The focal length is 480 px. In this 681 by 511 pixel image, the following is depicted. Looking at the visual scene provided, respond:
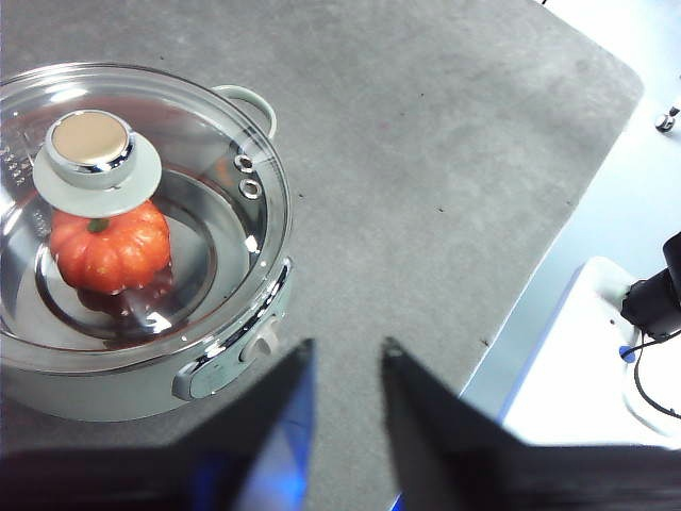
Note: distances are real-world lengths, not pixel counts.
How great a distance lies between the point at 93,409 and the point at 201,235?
178 millimetres

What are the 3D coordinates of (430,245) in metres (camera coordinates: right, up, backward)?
(0.091, 0.012, -0.532)

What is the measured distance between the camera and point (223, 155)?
39.4 cm

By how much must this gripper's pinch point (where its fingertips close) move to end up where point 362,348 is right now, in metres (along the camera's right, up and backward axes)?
(0.013, -0.061, -0.324)

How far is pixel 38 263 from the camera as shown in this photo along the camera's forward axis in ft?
1.253

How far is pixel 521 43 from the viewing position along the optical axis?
75.4cm

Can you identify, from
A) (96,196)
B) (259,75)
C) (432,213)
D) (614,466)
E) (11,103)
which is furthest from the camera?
(259,75)

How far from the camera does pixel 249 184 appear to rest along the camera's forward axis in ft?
1.239

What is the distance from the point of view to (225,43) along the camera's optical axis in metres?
0.605

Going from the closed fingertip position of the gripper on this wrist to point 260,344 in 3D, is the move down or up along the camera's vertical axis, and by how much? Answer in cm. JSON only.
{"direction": "down", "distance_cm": 3.6}

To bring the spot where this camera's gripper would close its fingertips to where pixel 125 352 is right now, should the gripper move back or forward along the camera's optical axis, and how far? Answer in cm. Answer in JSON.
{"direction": "forward", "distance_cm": 15.1}

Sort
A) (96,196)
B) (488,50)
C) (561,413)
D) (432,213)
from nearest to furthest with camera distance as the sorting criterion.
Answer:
1. (96,196)
2. (561,413)
3. (432,213)
4. (488,50)

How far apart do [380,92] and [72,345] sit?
1.511 feet

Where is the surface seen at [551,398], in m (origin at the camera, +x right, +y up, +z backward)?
(0.199, -0.139, -0.475)

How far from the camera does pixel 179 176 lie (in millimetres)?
425

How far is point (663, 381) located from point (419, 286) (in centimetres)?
26.9

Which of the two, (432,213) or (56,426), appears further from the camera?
(432,213)

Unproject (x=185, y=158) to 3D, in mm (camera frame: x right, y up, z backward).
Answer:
(-137, 83, -409)

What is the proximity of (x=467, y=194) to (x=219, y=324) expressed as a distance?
0.373 m

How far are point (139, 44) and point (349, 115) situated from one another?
259 millimetres

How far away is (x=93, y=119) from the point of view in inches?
10.99

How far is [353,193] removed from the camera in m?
0.541

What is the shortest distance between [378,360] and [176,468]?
410 mm

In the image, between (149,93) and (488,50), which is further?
(488,50)

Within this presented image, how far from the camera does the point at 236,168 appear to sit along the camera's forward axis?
390 mm

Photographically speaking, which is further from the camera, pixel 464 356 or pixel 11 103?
pixel 464 356

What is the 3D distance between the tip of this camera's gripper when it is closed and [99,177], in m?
0.210
